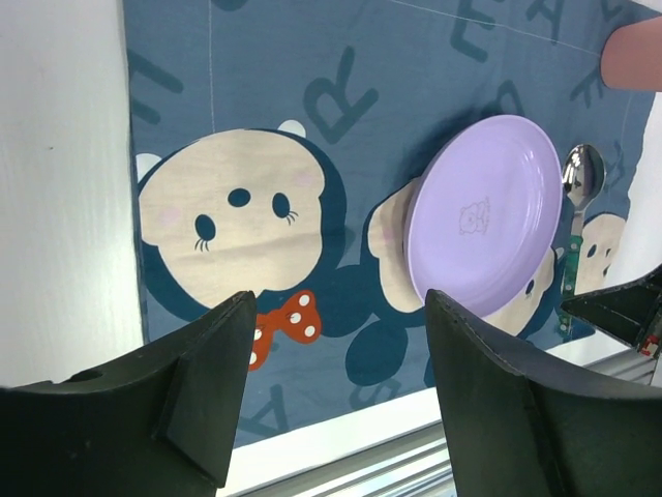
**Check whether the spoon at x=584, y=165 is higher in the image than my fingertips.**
yes

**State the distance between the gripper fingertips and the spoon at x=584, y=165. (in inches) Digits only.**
16.8

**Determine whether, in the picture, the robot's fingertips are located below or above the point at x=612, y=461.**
above

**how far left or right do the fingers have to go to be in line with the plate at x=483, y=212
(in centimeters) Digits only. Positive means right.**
14.2

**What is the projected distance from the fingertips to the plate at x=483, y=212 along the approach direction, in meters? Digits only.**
0.204

